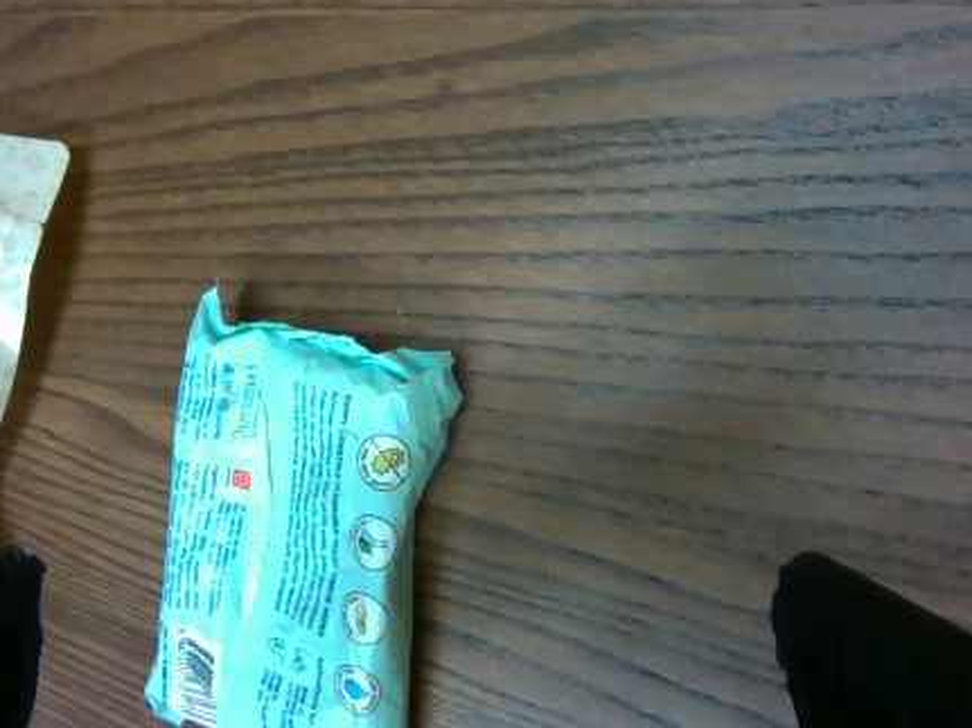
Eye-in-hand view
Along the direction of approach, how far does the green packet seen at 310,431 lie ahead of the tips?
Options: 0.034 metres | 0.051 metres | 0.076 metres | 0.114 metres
0.076 metres
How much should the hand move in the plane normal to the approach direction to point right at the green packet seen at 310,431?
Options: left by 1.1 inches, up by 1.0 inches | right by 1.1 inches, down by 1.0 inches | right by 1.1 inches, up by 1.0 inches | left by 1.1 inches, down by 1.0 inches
left by 1.1 inches, down by 1.0 inches
